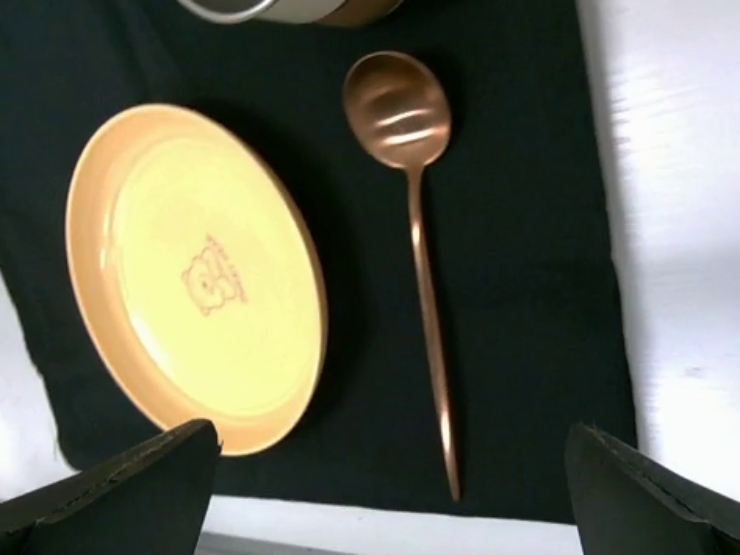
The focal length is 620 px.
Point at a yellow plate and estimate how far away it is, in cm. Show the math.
Position in the image: (196, 271)
Endpoints: (116, 117), (277, 440)
Span in the image = sqrt((277 - 116)^2 + (440 - 117)^2) = 361 px
Real span: about 19.5 cm
Depth = focal length * real span / span in the image = 620 * 19.5 / 361 = 33.5 cm
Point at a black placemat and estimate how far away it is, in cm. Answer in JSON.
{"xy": [25, 68], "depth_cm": 38.3}
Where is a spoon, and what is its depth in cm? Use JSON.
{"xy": [396, 107], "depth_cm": 25.9}
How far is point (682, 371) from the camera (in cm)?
25.7
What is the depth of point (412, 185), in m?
0.277
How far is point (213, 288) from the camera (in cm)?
36.2
